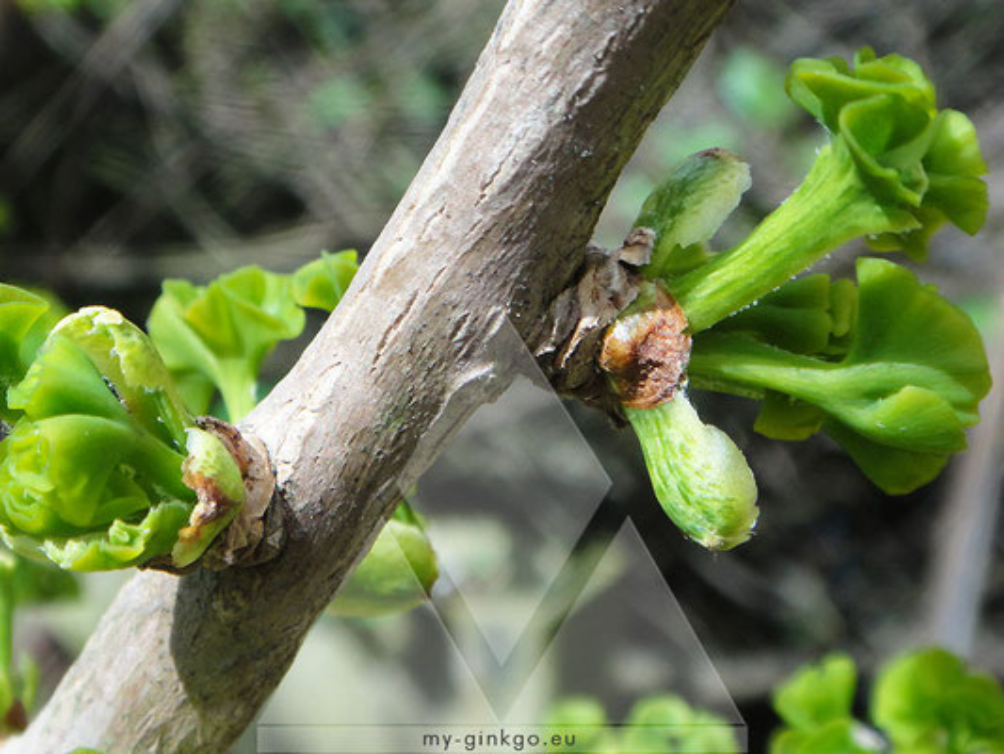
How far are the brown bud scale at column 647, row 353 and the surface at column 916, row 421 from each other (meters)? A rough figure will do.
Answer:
About 0.01 m
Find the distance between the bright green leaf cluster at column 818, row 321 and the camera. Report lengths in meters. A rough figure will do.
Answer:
About 0.07 m
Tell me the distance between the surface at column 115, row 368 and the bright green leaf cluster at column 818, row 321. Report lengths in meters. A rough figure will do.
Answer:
About 0.03 m
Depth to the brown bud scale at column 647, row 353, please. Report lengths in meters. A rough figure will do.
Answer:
About 0.07 m
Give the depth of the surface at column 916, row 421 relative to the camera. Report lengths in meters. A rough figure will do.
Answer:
About 0.07 m
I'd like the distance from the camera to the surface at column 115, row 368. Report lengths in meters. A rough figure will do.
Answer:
About 0.06 m
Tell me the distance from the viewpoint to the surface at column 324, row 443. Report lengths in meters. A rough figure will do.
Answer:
About 0.06 m
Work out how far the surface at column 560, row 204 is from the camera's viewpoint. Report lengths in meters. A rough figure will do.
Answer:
About 0.06 m
